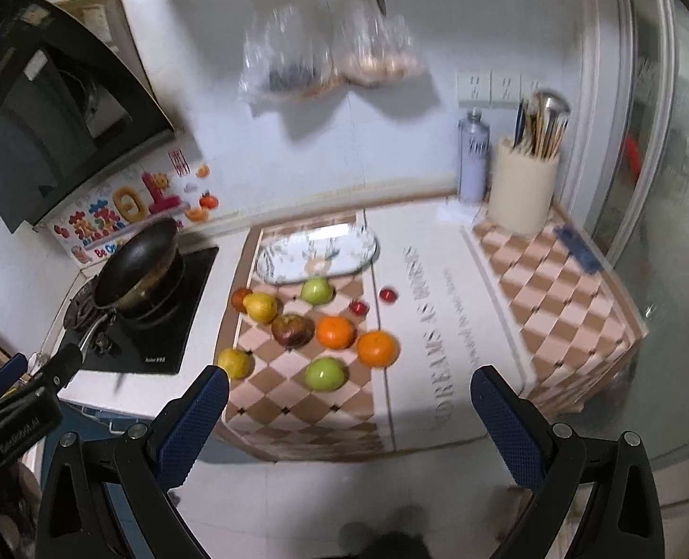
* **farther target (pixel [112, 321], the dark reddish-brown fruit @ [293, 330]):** Pixel [112, 321].
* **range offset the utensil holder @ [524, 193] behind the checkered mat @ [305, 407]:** 7.6 cm.
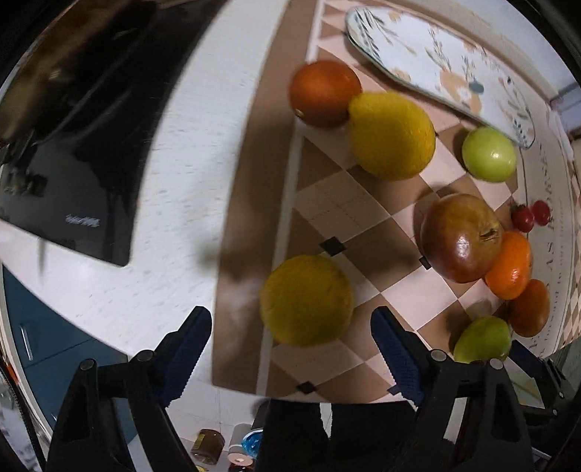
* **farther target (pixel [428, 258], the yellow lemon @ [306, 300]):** Pixel [428, 258].
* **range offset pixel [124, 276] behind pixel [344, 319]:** 3.4 cm.
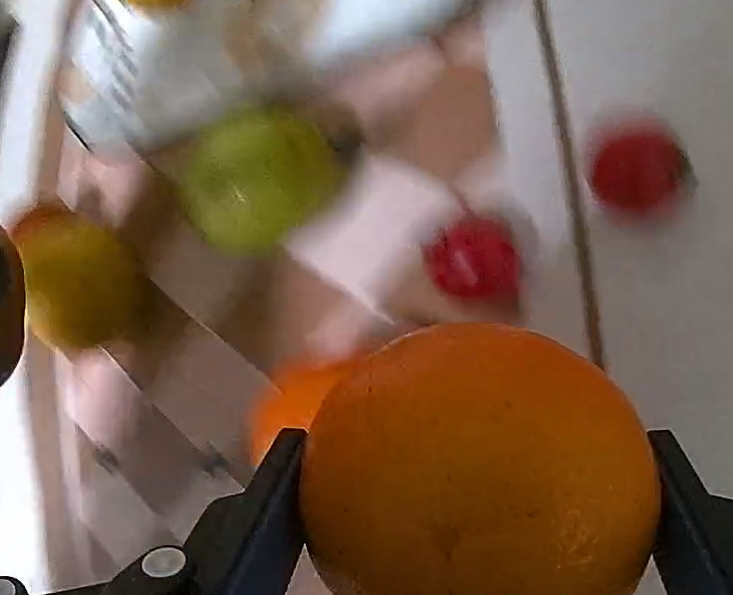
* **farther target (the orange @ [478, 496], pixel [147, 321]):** Pixel [147, 321].
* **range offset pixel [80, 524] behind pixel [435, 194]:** 9.5 cm.
